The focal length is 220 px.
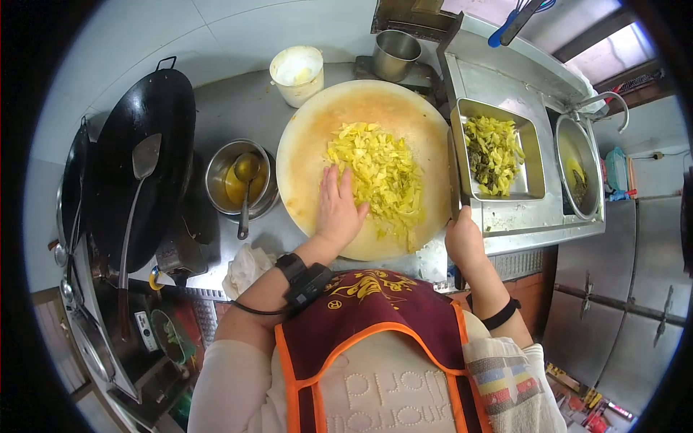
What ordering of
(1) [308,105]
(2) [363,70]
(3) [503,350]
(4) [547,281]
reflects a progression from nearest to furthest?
(3) [503,350], (1) [308,105], (2) [363,70], (4) [547,281]

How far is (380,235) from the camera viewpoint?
435 millimetres

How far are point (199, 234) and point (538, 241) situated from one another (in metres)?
0.866

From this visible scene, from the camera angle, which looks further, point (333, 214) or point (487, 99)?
point (487, 99)

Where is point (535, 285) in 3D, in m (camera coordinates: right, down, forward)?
(1.379, 0.493, 1.317)

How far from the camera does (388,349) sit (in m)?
0.182

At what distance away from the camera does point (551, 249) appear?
1238 mm

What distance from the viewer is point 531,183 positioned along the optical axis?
411 mm

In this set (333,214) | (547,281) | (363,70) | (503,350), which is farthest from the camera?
(547,281)

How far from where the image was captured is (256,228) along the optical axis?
1.578 ft

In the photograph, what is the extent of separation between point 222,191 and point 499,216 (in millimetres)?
635

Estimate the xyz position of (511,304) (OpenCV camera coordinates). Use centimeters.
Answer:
(23.7, 13.0, 27.8)

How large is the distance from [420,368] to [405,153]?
0.360 m

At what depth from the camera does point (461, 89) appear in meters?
0.398

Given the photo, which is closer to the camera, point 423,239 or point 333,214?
point 333,214

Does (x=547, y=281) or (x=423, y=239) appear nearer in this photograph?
(x=423, y=239)

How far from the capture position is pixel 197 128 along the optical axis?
1.469 feet

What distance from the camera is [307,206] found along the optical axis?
0.417m

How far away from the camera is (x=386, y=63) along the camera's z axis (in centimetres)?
40.5

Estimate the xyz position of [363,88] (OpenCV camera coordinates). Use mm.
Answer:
(3, -296, 423)

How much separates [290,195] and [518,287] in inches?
66.94

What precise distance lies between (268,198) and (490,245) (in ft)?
1.631

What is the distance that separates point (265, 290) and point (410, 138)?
396 mm
